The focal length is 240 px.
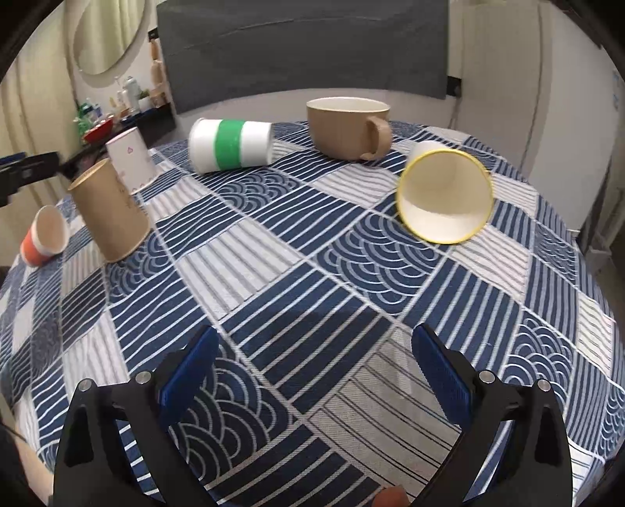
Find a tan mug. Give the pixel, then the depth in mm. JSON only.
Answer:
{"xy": [347, 127], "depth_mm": 223}

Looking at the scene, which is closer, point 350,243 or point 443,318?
point 443,318

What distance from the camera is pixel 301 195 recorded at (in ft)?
0.730

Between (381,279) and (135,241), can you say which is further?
(135,241)

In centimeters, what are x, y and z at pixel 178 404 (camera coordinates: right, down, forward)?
(-4.7, 5.1, 6.4)

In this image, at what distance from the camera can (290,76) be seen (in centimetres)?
71.6

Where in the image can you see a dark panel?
(305, 50)

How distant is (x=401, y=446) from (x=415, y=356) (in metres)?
0.047

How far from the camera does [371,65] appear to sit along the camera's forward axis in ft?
2.147

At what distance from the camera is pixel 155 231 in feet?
0.670

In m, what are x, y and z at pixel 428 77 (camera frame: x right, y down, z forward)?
(0.456, -0.707, 0.649)

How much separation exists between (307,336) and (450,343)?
3.28 inches

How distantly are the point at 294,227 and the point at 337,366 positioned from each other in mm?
113

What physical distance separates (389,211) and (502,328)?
132mm

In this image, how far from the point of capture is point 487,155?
0.967 ft

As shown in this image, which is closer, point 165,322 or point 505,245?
point 165,322

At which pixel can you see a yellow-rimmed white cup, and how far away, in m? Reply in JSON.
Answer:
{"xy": [445, 195], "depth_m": 0.156}

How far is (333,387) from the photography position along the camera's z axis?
107 mm

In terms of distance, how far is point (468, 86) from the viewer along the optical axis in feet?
1.939

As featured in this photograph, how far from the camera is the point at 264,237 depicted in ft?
0.604
